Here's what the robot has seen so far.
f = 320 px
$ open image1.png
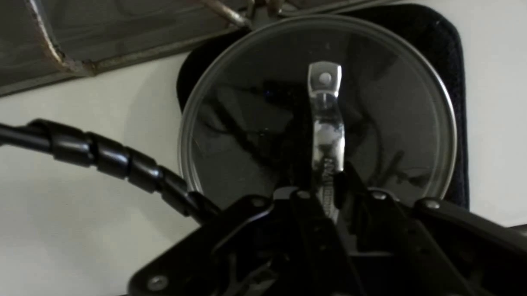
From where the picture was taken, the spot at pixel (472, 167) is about 0.22 m away.
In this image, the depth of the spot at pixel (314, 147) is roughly 0.16 m.
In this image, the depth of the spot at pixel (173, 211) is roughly 0.24 m.
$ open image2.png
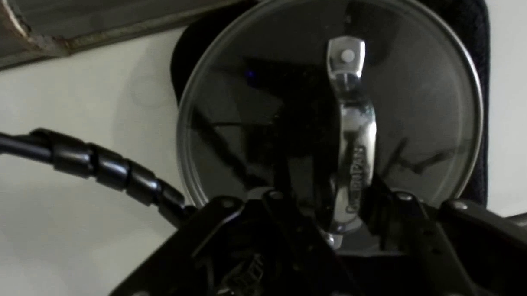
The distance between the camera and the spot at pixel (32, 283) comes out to 0.22 m.
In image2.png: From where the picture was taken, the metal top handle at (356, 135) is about 0.14 m away.
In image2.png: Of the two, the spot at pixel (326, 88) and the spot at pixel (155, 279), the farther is the spot at pixel (326, 88).
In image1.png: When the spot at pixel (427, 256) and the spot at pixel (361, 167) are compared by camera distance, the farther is the spot at pixel (361, 167).
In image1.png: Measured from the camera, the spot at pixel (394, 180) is 0.20 m away.
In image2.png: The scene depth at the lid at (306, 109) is 0.17 m.
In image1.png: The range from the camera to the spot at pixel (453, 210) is 0.12 m.
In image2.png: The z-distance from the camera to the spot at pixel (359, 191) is 0.15 m.
